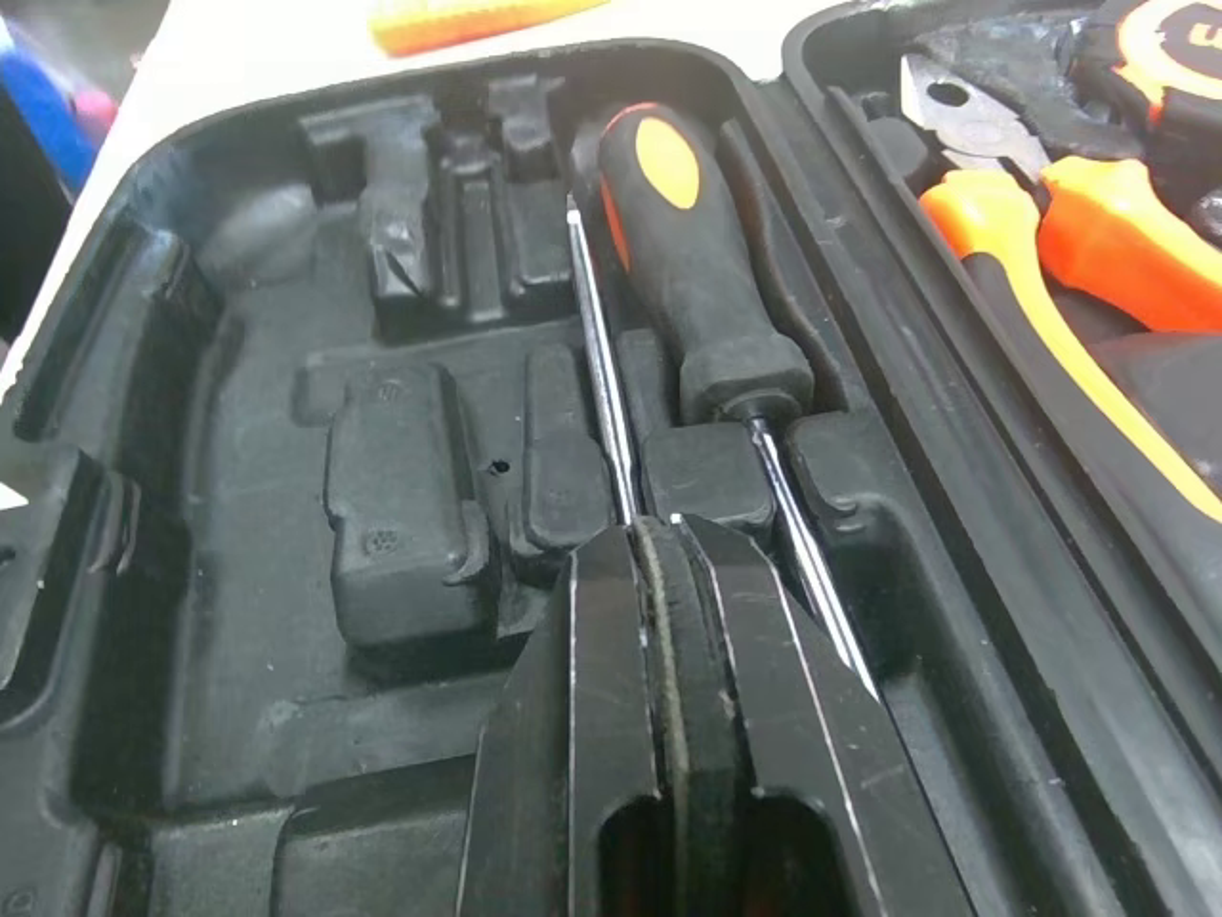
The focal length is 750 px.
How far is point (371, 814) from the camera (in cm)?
9.3
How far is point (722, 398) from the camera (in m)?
0.124
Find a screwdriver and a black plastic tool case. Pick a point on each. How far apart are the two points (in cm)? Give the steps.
Screwdriver: at (673, 218), depth ~ 14.5 cm
Black plastic tool case: at (298, 447), depth ~ 14.6 cm
Gap across the image ~ 8.5 cm
Depth gap = 14.6 - 14.5 = 0.1 cm
Total distance = sqrt(gap across the image**2 + depth gap**2) = sqrt(8.5**2 + 0.1**2) = 8.5 cm
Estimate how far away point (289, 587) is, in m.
0.129
